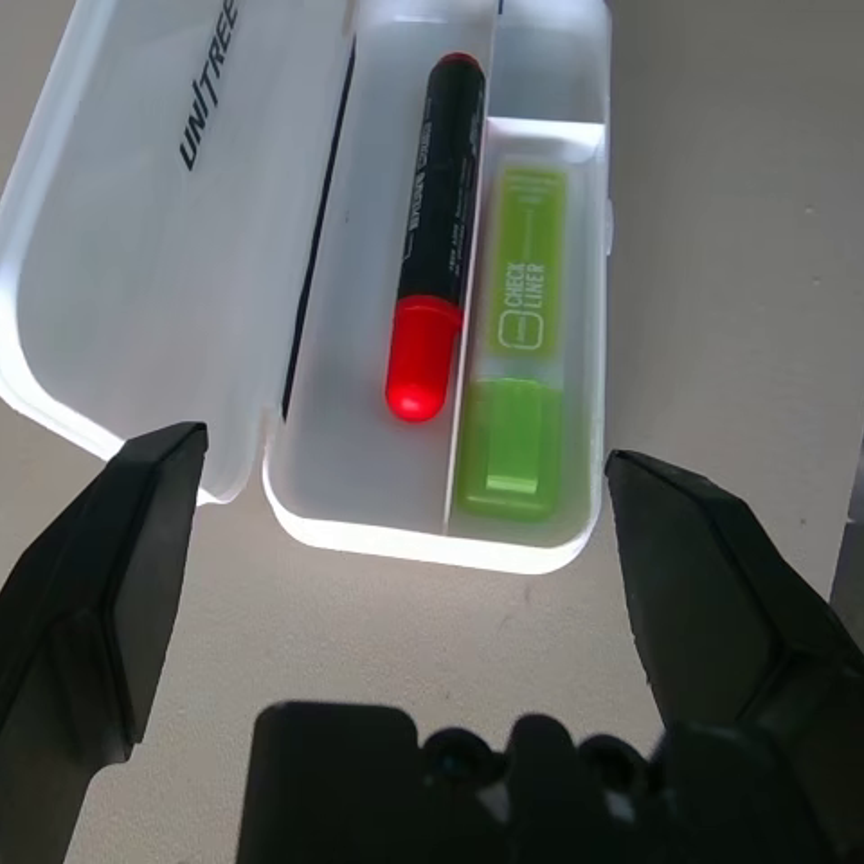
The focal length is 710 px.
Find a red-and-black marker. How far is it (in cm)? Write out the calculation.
Position in the image: (438, 242)
Opposite edges: (407, 233), (470, 242)
Apparent size = √((470 − 407)² + (242 − 233)²) = 64 px
Actual size ≈ 1.8 cm
Distance from the camera = focal length × actual size ÷ apparent size = 710 × 1.8 ÷ 64 = 20.0 cm
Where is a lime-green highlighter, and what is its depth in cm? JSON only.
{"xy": [510, 449], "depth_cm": 17.9}
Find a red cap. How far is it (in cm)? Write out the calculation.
Position in the image: (425, 324)
Opposite edges: (408, 420), (432, 297)
Apparent size = √((432 − 408)² + (420 − 297)²) = 125 px
Actual size ≈ 3.4 cm
Distance from the camera = focal length × actual size ÷ apparent size = 710 × 3.4 ÷ 125 = 19.3 cm
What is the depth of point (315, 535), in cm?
18.5
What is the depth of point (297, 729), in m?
0.064
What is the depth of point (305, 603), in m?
0.183
